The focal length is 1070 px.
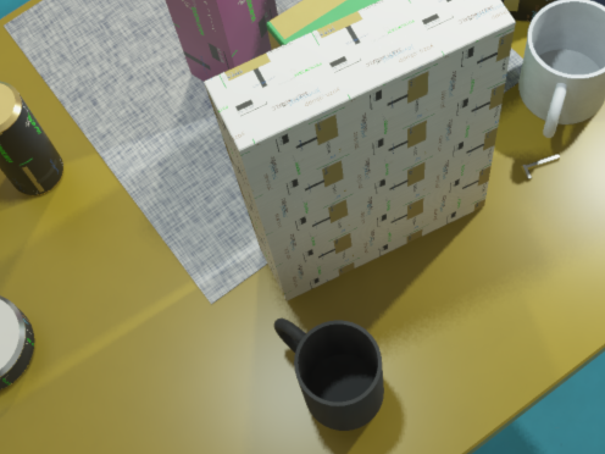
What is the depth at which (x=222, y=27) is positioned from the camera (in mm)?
911

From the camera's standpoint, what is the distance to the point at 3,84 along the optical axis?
2.999ft

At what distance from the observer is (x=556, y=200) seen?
972mm

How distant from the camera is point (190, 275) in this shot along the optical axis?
0.974 metres

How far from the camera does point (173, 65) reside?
1.062m

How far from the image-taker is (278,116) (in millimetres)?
687

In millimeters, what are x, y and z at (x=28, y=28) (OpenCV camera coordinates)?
(-285, -206, 1095)

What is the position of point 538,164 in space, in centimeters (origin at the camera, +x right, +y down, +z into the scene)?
(21.6, -5.8, 98.3)

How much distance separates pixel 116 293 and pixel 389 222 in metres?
0.262

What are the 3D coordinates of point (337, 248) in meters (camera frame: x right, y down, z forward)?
(0.029, 0.018, 0.901)

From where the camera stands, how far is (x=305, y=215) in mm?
813

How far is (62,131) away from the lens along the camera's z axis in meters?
1.046

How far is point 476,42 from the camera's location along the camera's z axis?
2.290 ft
